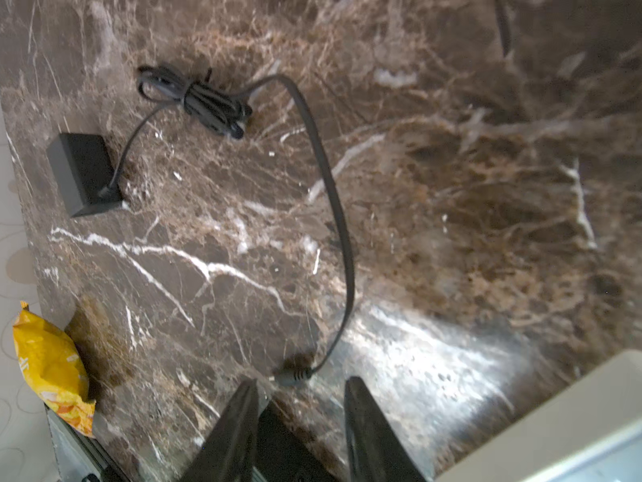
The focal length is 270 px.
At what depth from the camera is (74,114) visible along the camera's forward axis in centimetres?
20.1

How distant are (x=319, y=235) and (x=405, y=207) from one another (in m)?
0.040

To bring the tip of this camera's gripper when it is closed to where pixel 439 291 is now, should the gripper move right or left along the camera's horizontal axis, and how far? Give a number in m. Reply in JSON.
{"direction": "right", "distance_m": 0.054}

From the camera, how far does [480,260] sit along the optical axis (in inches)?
3.97

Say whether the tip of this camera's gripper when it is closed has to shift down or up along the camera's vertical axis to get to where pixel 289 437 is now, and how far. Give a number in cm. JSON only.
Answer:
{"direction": "down", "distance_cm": 6.2}

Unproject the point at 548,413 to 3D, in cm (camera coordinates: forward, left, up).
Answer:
(9.7, -7.6, -5.4)

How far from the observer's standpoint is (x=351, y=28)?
0.334 feet

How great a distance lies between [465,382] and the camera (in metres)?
0.113

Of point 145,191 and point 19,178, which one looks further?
point 19,178

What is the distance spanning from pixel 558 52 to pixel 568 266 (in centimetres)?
5.9

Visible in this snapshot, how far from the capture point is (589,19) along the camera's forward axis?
3.02 inches

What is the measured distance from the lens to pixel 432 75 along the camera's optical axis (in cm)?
9.4

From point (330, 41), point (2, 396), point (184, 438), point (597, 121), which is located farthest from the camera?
point (2, 396)

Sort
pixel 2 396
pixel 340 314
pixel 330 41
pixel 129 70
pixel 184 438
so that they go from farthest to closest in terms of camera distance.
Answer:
pixel 2 396 > pixel 184 438 > pixel 129 70 > pixel 340 314 > pixel 330 41

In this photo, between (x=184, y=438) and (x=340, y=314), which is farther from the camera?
(x=184, y=438)

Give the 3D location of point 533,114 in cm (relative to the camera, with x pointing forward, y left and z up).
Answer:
(8.6, -6.4, 3.6)

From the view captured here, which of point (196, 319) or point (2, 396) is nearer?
point (196, 319)

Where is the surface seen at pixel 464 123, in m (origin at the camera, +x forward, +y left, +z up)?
(0.094, -0.048, 0.037)

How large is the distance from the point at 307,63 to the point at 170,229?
0.132 metres

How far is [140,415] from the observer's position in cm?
26.5

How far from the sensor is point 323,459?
0.522 feet

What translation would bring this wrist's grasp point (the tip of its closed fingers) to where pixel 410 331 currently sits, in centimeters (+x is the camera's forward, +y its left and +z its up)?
(2.4, -4.5, 1.4)

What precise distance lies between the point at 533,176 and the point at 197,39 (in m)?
0.157

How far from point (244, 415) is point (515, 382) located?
0.318 ft

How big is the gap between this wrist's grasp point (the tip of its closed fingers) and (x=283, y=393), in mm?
78

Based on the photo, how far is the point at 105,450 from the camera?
34.6 cm
